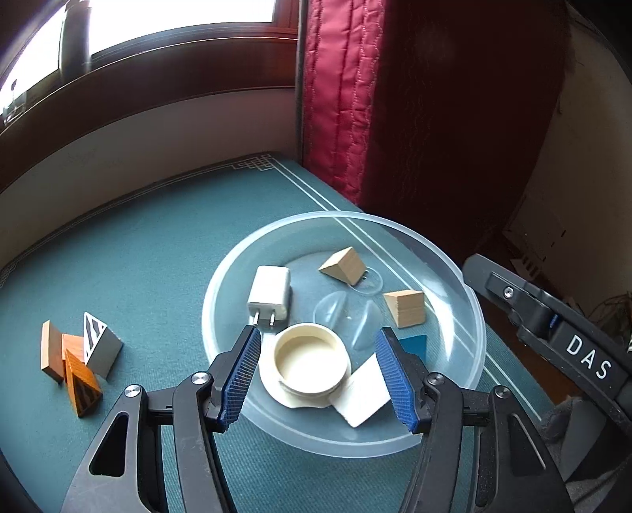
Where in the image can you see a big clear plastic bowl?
(465, 292)

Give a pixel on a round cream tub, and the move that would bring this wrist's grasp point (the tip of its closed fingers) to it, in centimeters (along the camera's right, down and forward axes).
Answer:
[312, 361], offset (-0.3, 2.9, 2.6)

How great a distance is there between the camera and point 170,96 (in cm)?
28.4

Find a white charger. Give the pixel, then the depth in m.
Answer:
[270, 294], 0.188 m

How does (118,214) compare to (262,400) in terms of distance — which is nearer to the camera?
(262,400)

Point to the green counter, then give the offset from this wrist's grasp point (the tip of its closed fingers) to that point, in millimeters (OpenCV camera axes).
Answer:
[138, 257], offset (-217, -47, 109)

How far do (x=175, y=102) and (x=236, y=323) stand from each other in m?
0.40

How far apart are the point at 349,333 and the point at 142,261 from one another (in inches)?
9.65

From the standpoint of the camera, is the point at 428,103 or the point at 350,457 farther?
the point at 428,103

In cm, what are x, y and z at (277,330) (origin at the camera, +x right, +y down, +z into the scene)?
(-3.2, 5.2, 19.1)

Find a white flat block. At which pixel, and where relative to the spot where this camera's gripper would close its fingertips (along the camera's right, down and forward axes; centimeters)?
(365,389), offset (3.2, 4.4, 1.0)

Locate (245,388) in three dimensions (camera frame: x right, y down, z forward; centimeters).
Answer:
(-2.9, 5.0, 8.9)

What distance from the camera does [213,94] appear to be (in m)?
0.33

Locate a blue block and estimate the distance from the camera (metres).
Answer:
(414,345), 0.158 metres

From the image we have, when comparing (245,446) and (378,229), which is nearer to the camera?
(245,446)

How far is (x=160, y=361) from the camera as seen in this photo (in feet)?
0.52

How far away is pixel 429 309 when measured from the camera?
0.702 ft

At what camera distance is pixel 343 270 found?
0.729 feet

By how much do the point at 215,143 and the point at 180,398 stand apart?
471 mm

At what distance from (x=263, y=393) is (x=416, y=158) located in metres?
0.34

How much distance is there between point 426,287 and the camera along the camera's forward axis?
23.1cm

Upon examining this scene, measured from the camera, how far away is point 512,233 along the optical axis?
1507 mm

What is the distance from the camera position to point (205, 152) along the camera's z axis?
404 mm
